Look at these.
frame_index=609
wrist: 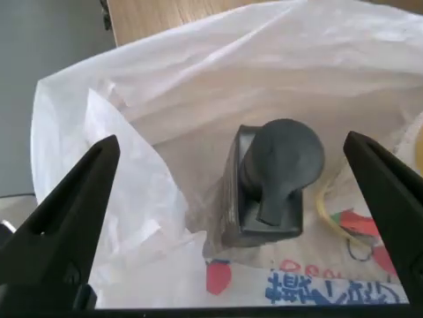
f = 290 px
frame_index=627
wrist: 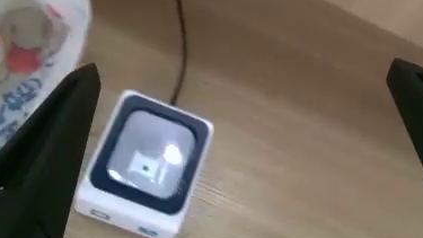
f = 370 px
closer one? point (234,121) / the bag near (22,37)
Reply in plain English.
Of the two, point (234,121) and the bag near (22,37), the one nearest the camera is the bag near (22,37).
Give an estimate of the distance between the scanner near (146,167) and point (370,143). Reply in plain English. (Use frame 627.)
The estimated distance from point (370,143) to the scanner near (146,167) is 12.2 inches.
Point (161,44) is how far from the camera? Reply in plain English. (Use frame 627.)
Point (161,44) has a depth from the camera of 17.6 inches.
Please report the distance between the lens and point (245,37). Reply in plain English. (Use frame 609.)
The distance from the camera to point (245,37) is 6.5 inches.
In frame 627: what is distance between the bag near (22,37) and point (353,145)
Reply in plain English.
The estimated distance from point (353,145) to the bag near (22,37) is 16.0 inches.
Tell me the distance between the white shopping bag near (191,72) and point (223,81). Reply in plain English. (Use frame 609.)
The straight-line distance between the white shopping bag near (191,72) and point (223,81) is 1.1 inches.
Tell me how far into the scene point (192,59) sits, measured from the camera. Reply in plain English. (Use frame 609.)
The z-distance from the camera to point (192,59) is 6.7 inches.
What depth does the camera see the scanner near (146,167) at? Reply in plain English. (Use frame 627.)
Measured from the camera, the scanner near (146,167) is 12.8 inches away.
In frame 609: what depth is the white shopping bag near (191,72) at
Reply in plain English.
The estimated depth of the white shopping bag near (191,72) from the camera is 6.9 inches.
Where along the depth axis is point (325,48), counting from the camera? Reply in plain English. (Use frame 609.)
The photo places point (325,48) at a depth of 7.0 inches.
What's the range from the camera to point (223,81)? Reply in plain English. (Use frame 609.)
Point (223,81) is at a depth of 7.5 inches.
